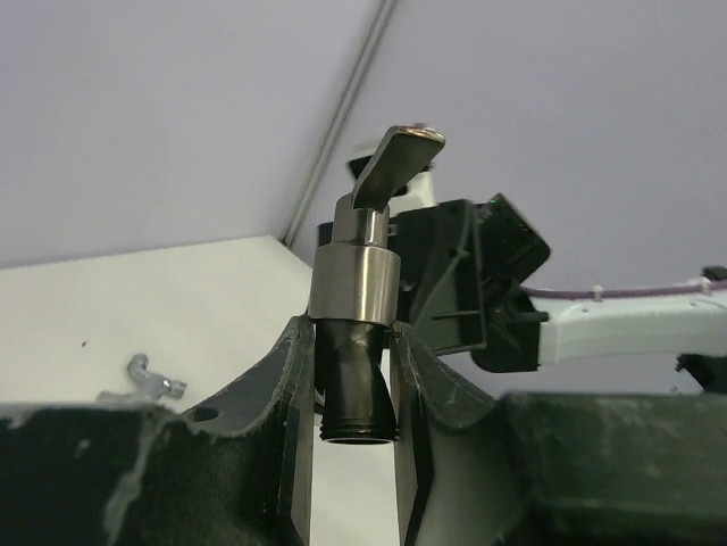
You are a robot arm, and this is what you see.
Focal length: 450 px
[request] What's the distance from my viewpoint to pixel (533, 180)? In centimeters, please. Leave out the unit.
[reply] 80.1
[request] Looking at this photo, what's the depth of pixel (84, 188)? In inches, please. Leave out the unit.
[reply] 25.6
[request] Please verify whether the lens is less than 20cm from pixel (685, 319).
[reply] Nope.
